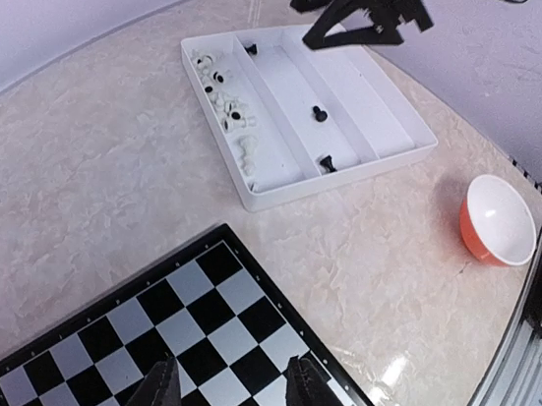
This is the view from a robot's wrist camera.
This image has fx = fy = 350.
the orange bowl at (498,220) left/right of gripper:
right
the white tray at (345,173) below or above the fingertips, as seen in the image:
above
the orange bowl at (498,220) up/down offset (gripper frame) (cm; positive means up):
-8.5
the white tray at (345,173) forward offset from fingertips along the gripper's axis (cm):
27.1
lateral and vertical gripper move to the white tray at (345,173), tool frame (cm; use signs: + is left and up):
-12.5, -4.1
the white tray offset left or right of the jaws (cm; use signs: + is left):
-12.5
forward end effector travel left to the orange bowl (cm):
23.6
